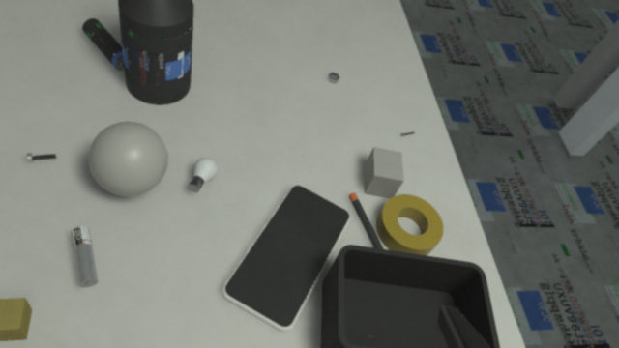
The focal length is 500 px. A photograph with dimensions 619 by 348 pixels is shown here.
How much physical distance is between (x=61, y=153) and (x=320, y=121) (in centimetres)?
27.0

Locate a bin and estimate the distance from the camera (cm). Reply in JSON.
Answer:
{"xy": [399, 299], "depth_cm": 45.3}

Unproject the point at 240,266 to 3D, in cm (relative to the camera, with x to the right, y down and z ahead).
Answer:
(-6.0, 8.0, 43.2)

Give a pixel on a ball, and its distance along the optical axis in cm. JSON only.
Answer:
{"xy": [128, 159], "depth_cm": 41.1}

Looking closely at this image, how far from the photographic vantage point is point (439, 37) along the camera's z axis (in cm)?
199.3

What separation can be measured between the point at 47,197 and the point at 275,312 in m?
0.23

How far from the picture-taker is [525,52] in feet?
6.77

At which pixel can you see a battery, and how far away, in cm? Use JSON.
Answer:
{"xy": [84, 256], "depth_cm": 40.0}

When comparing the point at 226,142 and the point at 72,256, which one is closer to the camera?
the point at 72,256

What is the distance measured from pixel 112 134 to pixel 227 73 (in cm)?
20.0

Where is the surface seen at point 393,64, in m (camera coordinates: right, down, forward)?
(0.112, -0.147, 0.665)

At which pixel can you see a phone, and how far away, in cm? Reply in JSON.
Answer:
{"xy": [287, 258], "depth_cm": 44.6}

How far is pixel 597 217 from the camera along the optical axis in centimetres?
157.5

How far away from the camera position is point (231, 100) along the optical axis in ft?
1.84

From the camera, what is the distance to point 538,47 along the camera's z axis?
2109 mm

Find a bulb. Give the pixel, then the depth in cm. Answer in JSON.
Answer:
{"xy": [202, 173], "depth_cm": 46.9}

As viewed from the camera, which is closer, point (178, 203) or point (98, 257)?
point (98, 257)

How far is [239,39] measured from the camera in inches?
24.66

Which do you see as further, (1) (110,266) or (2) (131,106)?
(2) (131,106)

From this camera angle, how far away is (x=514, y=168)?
64.07 inches

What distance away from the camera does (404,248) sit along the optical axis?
18.61 inches

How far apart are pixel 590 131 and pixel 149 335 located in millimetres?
1663

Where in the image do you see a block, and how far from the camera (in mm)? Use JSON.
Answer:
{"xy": [14, 319], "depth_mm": 353}
